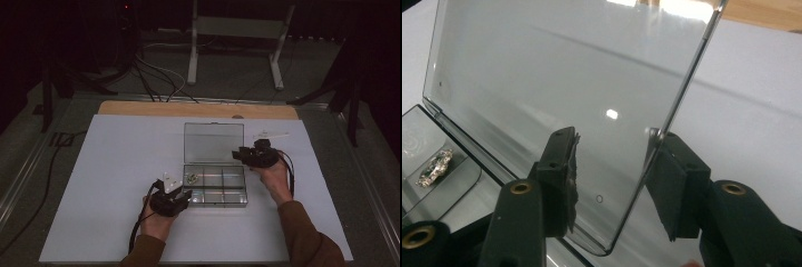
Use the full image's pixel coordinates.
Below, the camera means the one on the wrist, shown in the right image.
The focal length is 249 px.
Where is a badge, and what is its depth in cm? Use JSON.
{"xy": [434, 167], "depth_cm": 18.6}
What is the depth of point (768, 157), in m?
0.154
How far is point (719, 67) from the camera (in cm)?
20.3
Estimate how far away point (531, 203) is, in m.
0.064
